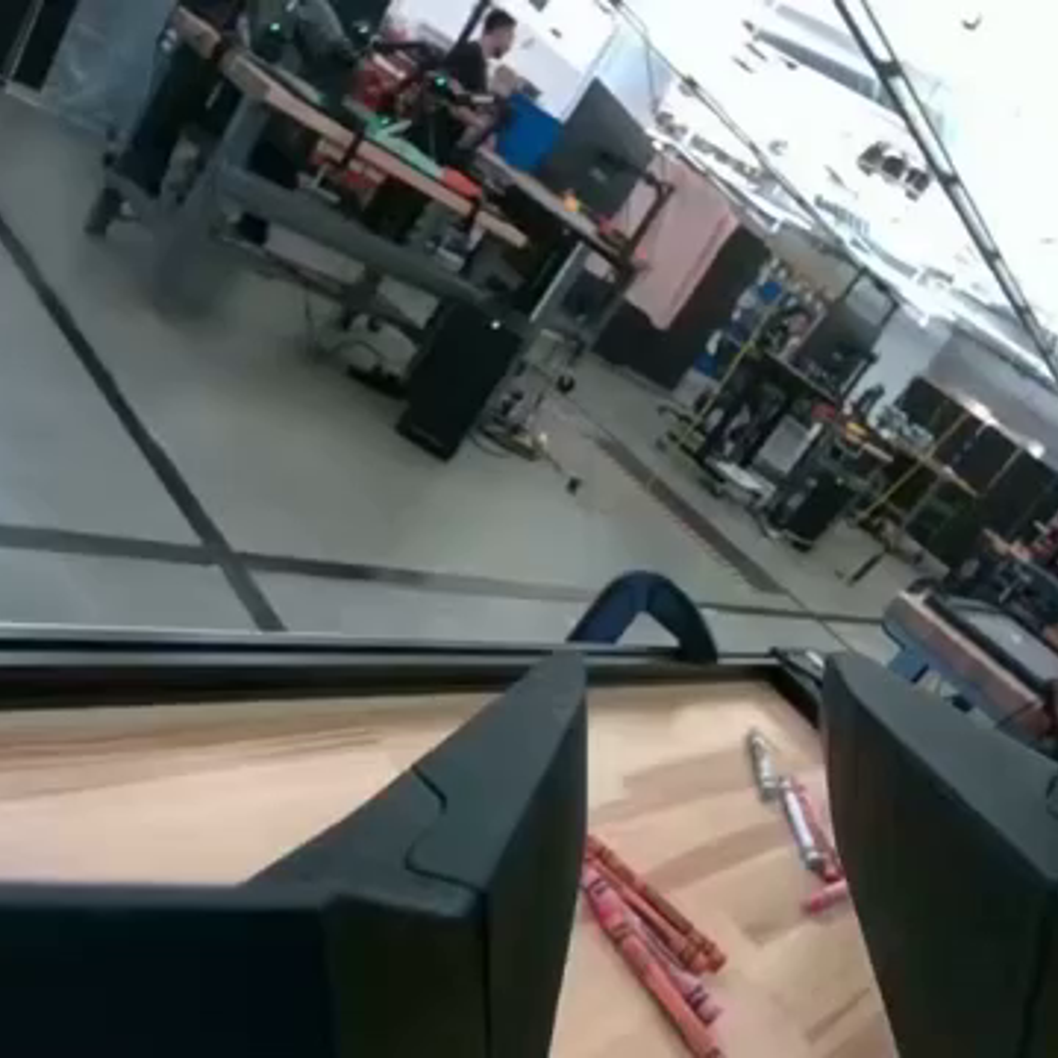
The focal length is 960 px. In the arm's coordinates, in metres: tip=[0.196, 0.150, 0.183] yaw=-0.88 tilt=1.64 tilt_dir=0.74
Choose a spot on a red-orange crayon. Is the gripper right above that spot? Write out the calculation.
Red-orange crayon: pixel (612, 912)
Going straight down, the gripper lands: below the picture
Offset right in the picture ≈ 0.106 m
Offset up in the picture ≈ 0.254 m
Picture right, in the arm's axes = (cos(yaw), sin(yaw)) = (cos(-0.88), sin(-0.88)) = (0.637, -0.771)
Picture up, in the arm's axes = (-sin(yaw), cos(yaw)) = (0.771, 0.637)
Move = offset right × picture right + offset up × picture up = 0.106 × (0.637, -0.771) + 0.254 × (0.771, 0.637) = (0.263, 0.080) m
Goal = tip + move = (0.196, 0.150) + (0.263, 0.080) = (0.459, 0.230) m
Length of the move = √(0.263² + 0.080²) = 0.275 m
Lined up (within 0.02 m)? 0.275 ≥ 0.02, so no
